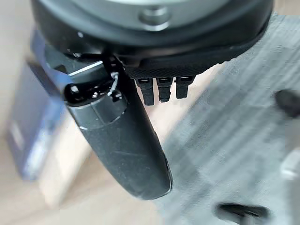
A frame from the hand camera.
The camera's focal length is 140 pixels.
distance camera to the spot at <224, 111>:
58.7 cm
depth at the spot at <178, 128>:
70.8 cm
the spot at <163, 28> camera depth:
4.5 cm
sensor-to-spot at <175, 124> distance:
68.5 cm
